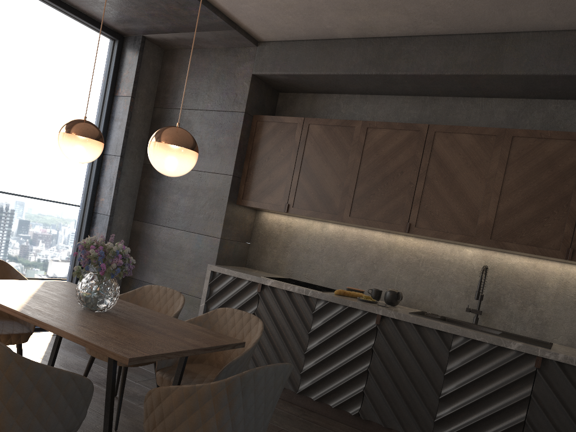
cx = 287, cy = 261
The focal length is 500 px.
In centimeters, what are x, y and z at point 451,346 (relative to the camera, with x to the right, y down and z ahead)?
(115, 59, 349)

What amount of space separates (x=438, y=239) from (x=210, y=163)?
2.24 metres

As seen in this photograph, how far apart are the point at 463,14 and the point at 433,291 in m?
2.07

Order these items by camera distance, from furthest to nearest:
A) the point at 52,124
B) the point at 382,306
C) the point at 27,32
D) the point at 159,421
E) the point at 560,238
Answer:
1. the point at 52,124
2. the point at 27,32
3. the point at 382,306
4. the point at 560,238
5. the point at 159,421

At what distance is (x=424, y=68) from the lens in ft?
12.4

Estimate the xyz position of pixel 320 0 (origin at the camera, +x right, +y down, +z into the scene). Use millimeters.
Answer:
(233, -1881, 3585)

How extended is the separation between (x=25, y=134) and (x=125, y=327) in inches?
116

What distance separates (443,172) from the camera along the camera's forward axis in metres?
3.81

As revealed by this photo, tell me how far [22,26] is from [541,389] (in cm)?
489

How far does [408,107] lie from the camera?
4334 mm

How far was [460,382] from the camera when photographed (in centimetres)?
344

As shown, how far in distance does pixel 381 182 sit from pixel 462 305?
1.19 meters

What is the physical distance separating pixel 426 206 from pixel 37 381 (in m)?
3.00

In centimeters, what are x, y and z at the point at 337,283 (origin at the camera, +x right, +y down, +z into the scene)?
(45, 20, 458)

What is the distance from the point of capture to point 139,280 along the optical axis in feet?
16.9

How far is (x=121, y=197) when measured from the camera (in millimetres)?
5085

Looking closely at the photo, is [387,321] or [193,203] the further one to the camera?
[193,203]

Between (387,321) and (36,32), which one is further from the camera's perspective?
(36,32)

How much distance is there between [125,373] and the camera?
3003 millimetres

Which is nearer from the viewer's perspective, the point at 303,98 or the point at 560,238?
the point at 560,238

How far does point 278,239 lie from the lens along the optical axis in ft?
16.1

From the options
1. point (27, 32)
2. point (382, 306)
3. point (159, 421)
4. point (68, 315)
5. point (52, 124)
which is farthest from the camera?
point (52, 124)

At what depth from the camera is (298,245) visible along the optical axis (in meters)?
4.80
